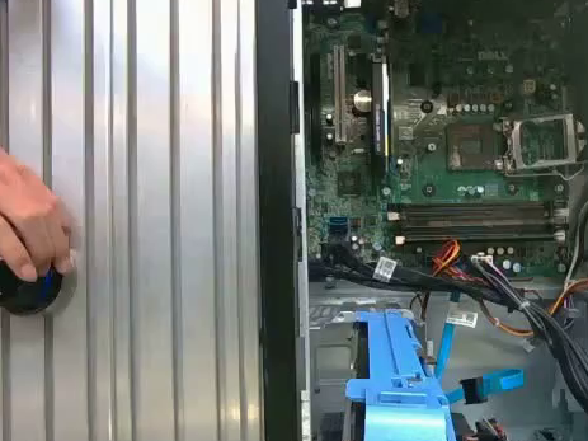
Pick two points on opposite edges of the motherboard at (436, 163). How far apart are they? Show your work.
True size ≈ 20.5 cm
Edge pixels: (432, 254), (444, 30)
Size in pixels = √((444 - 432)² + (254 - 30)²) = 224 px
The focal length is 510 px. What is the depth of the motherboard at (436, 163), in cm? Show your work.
Depth = focal length · true size / size in pixels = 510 · 20.5 / 224 = 46.7 cm
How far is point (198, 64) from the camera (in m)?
0.474
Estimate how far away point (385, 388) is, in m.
0.131
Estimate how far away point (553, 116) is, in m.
0.440
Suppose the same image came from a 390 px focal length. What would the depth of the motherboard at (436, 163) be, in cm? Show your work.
Depth = focal length · true size / size in pixels = 390 · 20.5 / 224 = 35.7 cm
